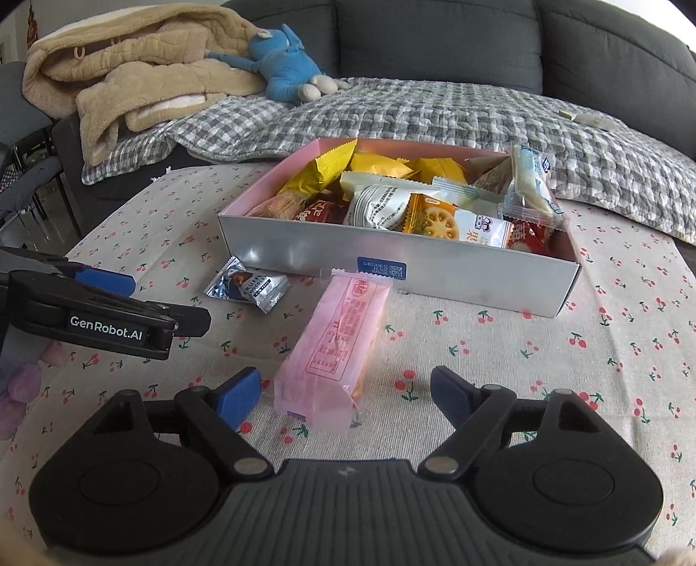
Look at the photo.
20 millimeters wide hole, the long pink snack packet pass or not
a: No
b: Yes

a

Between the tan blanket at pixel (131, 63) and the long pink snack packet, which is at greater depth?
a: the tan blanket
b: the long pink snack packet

a

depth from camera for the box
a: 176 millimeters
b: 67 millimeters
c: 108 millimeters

a

